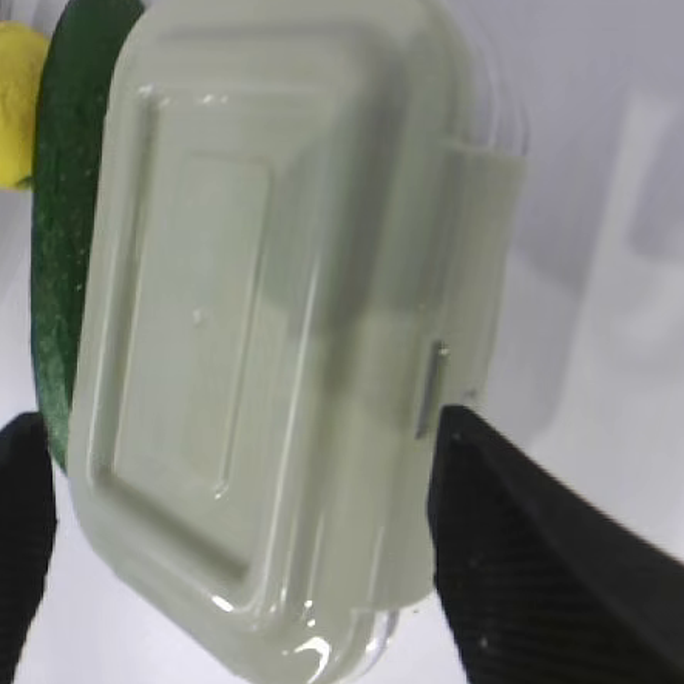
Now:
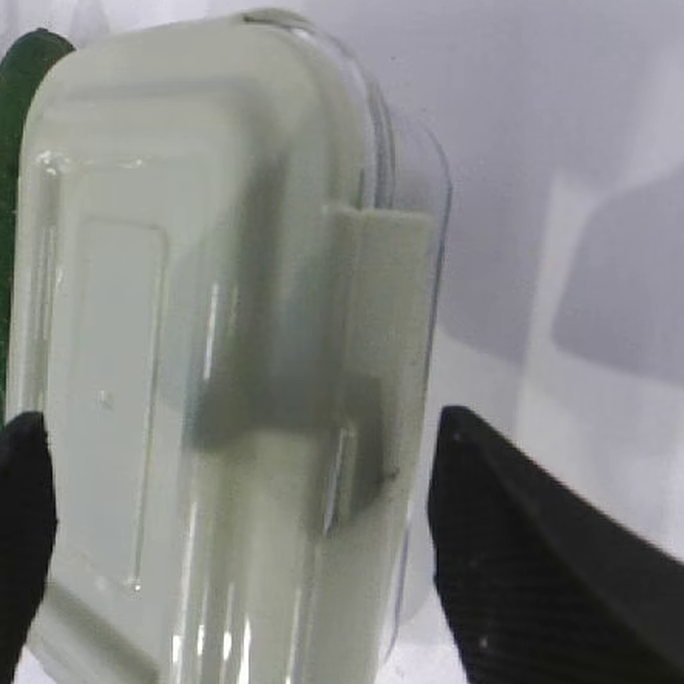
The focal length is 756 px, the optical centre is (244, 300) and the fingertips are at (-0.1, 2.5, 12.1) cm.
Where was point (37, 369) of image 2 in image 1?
[126, 289]
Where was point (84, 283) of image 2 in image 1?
[177, 213]
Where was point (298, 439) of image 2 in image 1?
[395, 359]
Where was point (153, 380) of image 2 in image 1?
[252, 303]
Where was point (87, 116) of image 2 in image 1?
[193, 55]
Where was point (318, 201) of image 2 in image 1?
[434, 138]
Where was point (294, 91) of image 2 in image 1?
[414, 36]
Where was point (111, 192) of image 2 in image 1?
[215, 126]
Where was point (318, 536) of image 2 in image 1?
[407, 440]
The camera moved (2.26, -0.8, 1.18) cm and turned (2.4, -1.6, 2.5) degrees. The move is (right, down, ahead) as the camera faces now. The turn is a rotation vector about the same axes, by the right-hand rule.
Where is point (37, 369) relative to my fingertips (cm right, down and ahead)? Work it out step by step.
Match in image 1: (126, 289)
Lens distortion: small
With the camera's turn undone = (126, 289) rotated by (-2.4, 1.6, -2.5) degrees = (148, 325)
Parallax in x = 148 - 37 = 111 px
Pixels from centre = 148 - 244 = -96 px
Depth = (focal length * move right - pixels from centre * move ahead) / parallax = (756 * 2.26 - (-96) * 1.18) / 111 = (1708.56 - (-113.28)) / 111 = 1821.84 / 111 = 16.4 cm
Right of the camera = (x - centre x) * depth / focal length = (37 - 244) * 16.4 / 756 = -4.5 cm
Down from the camera = (y - centre y) * depth / focal length = (369 - 300) * 16.4 / 756 = 1.5 cm
Offset = (right, down, depth) - fingertips = (-4.5, 1.5, 16.4) - (-0.1, 2.5, 12.1) = (-4.4, -1.0, 4.3) cm
If I closed now, would that point be between the fingertips? no
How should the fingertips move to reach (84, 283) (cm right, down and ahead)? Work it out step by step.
Match in image 1: (177, 213)
Lens distortion: small
With the camera's turn undone = (177, 213) rotated by (-2.4, 1.6, -2.5) degrees = (195, 248)
Parallax in x = 195 - 84 = 111 px
Pixels from centre = 195 - 244 = -49 px
Depth = (focal length * move right - pixels from centre * move ahead) / parallax = (756 * 2.26 - (-49) * 1.18) / 111 = (1708.56 - (-57.82)) / 111 = 1766.38 / 111 = 15.9 cm
Right of the camera = (x - centre x) * depth / focal length = (84 - 244) * 15.9 / 756 = -3.4 cm
Down from the camera = (y - centre y) * depth / focal length = (283 - 300) * 15.9 / 756 = -0.4 cm
Offset = (right, down, depth) - fingertips = (-3.4, -0.4, 15.9) - (-0.1, 2.5, 12.1) = (-3.3, -2.9, 3.8) cm
If I closed now, would that point be between the fingertips? no
